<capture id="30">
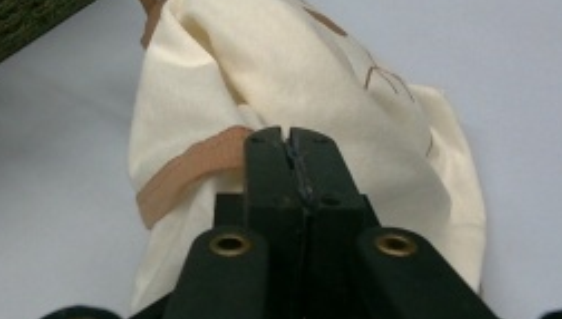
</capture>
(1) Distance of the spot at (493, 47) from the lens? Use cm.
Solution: 28 cm
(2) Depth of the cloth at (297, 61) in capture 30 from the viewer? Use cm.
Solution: 15 cm
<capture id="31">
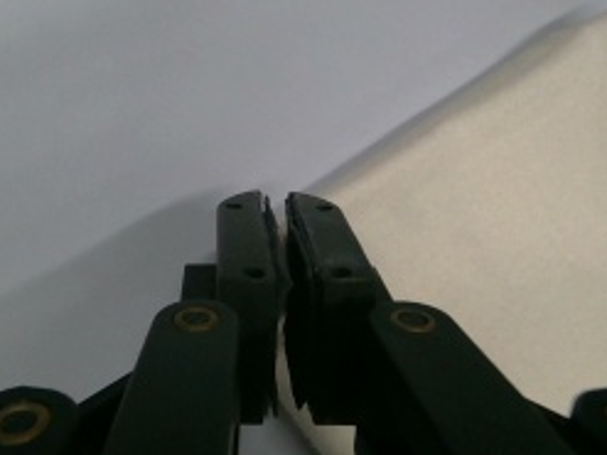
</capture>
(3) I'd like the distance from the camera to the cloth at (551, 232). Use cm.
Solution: 14 cm
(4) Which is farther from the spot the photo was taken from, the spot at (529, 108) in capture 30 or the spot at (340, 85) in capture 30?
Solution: The spot at (529, 108) in capture 30
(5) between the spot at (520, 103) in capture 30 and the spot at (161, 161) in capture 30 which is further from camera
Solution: The spot at (520, 103) in capture 30
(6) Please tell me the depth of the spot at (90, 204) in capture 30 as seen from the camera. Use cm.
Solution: 24 cm
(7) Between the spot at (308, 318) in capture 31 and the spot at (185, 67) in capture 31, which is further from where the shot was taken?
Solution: The spot at (185, 67) in capture 31
